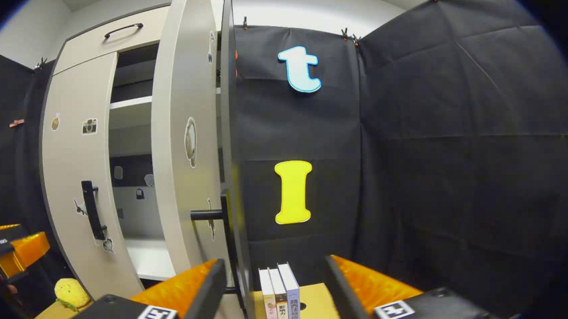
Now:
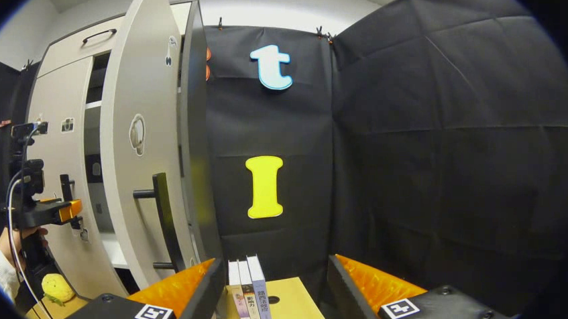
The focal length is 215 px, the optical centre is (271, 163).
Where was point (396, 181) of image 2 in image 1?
[427, 187]
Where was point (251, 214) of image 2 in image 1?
[279, 219]
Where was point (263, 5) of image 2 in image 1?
[286, 5]
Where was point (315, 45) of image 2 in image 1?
[341, 48]
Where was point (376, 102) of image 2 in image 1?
[407, 106]
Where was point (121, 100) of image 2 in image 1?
[175, 98]
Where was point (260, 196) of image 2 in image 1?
[288, 201]
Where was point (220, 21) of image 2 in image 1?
[245, 20]
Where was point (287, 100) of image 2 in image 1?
[315, 103]
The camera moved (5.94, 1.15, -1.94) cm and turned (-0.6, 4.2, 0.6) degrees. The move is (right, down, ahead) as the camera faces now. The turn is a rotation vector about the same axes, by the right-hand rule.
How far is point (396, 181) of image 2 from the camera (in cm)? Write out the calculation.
Same point in image 1: (427, 187)
Lens distortion: too large to triangulate
Depth: about 65.7 cm
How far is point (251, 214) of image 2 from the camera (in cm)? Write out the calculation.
Same point in image 1: (279, 219)
Lens distortion: too large to triangulate
Depth: about 94.4 cm
